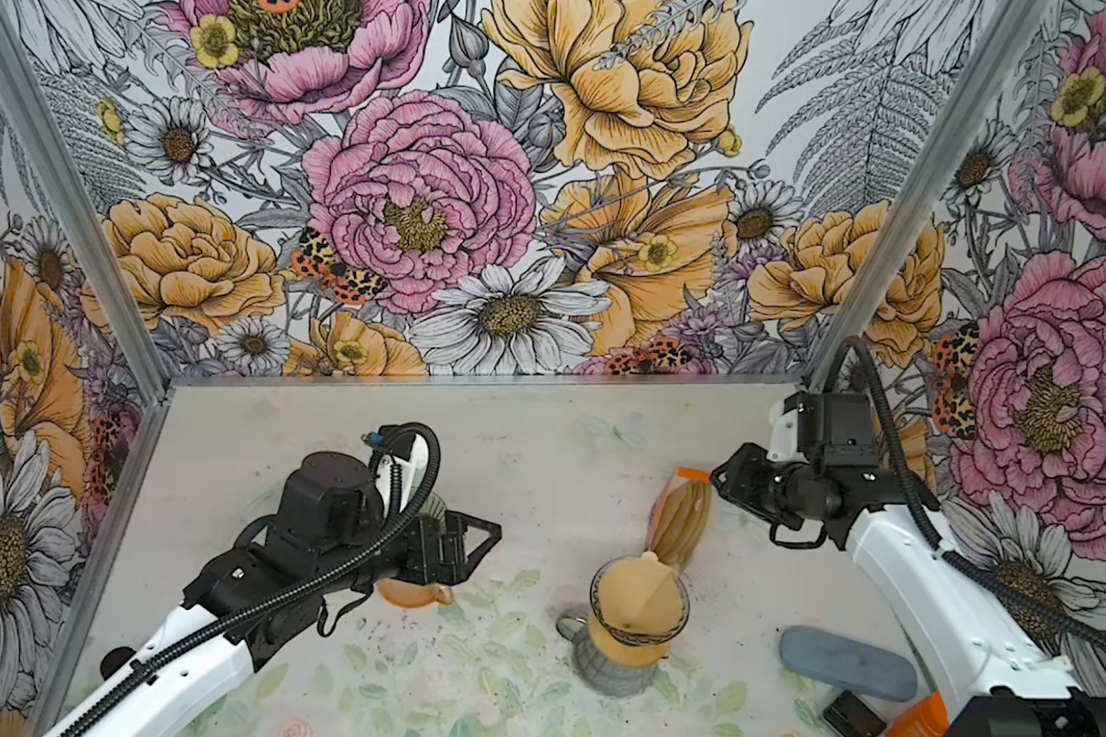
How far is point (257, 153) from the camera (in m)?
0.97
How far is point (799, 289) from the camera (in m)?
1.15
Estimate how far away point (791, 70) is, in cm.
89.2
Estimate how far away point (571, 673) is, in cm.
89.9
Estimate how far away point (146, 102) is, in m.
0.92
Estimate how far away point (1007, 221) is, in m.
0.86
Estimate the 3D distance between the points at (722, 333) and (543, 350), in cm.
31.2
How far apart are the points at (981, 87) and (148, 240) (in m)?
1.16
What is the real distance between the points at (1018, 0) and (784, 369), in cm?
62.1
